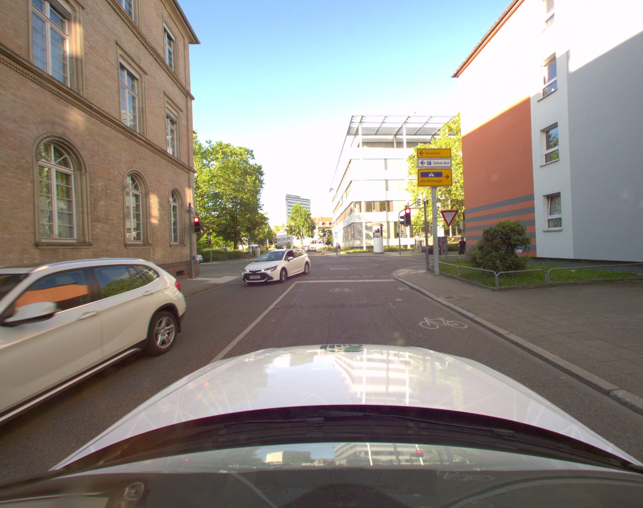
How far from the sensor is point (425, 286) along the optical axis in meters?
8.77

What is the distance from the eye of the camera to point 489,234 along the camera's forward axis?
8.43m

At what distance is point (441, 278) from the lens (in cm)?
1020

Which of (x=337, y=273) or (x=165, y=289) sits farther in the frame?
(x=337, y=273)

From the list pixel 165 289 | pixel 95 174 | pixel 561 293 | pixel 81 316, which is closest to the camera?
pixel 81 316

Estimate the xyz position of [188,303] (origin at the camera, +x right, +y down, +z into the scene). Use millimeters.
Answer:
(-2402, 874, 5027)

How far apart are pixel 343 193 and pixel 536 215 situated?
50.2 meters

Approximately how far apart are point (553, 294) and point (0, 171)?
1302 cm

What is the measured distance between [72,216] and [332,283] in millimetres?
8338

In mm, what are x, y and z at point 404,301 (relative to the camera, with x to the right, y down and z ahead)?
(2337, 1283, 7221)

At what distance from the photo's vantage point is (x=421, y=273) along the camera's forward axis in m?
12.2

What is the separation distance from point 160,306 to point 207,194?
98.3ft

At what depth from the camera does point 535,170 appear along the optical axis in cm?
1096

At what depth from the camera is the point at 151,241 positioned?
1142 cm

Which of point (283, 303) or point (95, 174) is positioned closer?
point (283, 303)

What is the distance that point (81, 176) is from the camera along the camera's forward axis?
820cm

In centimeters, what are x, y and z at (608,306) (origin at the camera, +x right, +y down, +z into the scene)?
(570, 103, 491)

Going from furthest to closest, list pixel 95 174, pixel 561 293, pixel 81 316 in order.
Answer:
pixel 95 174, pixel 561 293, pixel 81 316

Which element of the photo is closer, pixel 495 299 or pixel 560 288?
pixel 495 299

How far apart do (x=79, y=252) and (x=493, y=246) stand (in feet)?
42.0

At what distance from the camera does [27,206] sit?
660 cm

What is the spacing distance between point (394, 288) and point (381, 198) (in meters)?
39.9

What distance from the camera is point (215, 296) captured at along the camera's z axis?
9.29 meters
